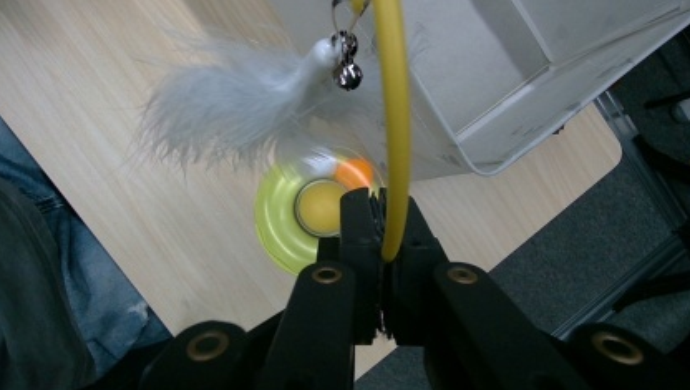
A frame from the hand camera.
Compare the depth of the spot at pixel <451, 326> and the spot at pixel <37, 73>; which is closer to the camera? Use a full sentence.
Of the spot at pixel <37, 73> and the spot at pixel <451, 326>, the one nearer the lens is the spot at pixel <451, 326>.
camera to the spot at pixel <43, 75> distance pls
Use centimetres. A rough figure will do. Use a full sentence.
The camera is separated from the spot at pixel <43, 75> by 39 cm.
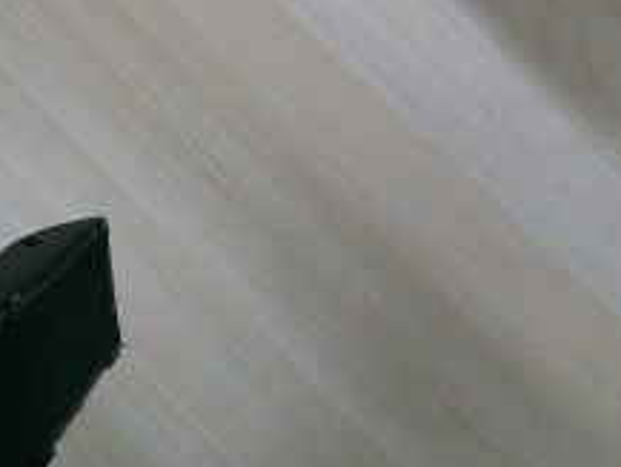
camera to the spot at pixel <485, 285> distance pls
Use centimetres. A rough figure will do. Use a full sentence.
The camera is separated from the spot at pixel <485, 285> by 19 cm.
